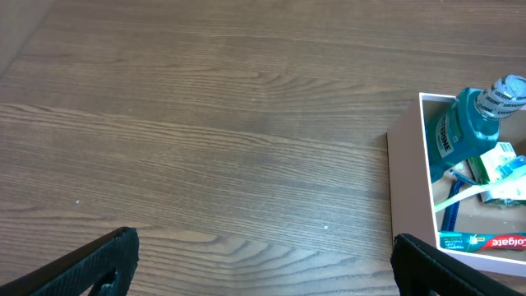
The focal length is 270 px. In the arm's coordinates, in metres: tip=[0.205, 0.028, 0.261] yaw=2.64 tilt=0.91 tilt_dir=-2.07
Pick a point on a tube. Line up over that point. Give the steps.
Tube: pixel (485, 242)
Where the gripper would land: (264, 268)
Gap right in the picture ≈ 0.269 m
Gap up in the picture ≈ 0.029 m
Picture right, in the arm's axes = (cos(yaw), sin(yaw)) = (cos(2.64), sin(2.64)) = (-0.877, 0.481)
Picture up, in the arm's axes = (-sin(yaw), cos(yaw)) = (-0.481, -0.877)
Move = gap right × picture right + gap up × picture up = 0.269 × (-0.877, 0.481) + 0.029 × (-0.481, -0.877) = (-0.250, 0.104) m
New position = tip + move = (0.205, 0.028) + (-0.250, 0.104) = (-0.045, 0.132) m
Distance to move = √((-0.250)² + 0.104²) = 0.271 m
Lined up already (within 0.02 m)? 0.271 ≥ 0.02, so no
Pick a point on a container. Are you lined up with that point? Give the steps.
Container: pixel (407, 197)
Where the gripper would land: (264, 268)
Gap right in the picture ≈ 0.173 m
Gap up in the picture ≈ 0.078 m
Picture right, in the arm's axes = (cos(yaw), sin(yaw)) = (cos(2.64), sin(2.64)) = (-0.877, 0.481)
Picture up, in the arm's axes = (-sin(yaw), cos(yaw)) = (-0.481, -0.877)
Move = gap right × picture right + gap up × picture up = 0.173 × (-0.877, 0.481) + 0.078 × (-0.481, -0.877) = (-0.189, 0.015) m
New position = tip + move = (0.205, 0.028) + (-0.189, 0.015) = (0.016, 0.043) m
Distance to move = √((-0.189)² + 0.015²) = 0.190 m
Lined up (within 0.02 m)? 0.190 ≥ 0.02, so no
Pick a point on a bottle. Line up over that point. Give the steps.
Bottle: pixel (460, 123)
Where the gripper would land: (264, 268)
Gap right in the picture ≈ 0.210 m
Gap up in the picture ≈ 0.138 m
Picture right, in the arm's axes = (cos(yaw), sin(yaw)) = (cos(2.64), sin(2.64)) = (-0.877, 0.481)
Picture up, in the arm's axes = (-sin(yaw), cos(yaw)) = (-0.481, -0.877)
Move = gap right × picture right + gap up × picture up = 0.210 × (-0.877, 0.481) + 0.138 × (-0.481, -0.877) = (-0.251, -0.020) m
New position = tip + move = (0.205, 0.028) + (-0.251, -0.020) = (-0.046, 0.008) m
Distance to move = √((-0.251)² + (-0.020)²) = 0.252 m
Lined up already (within 0.02 m)? 0.252 ≥ 0.02, so no
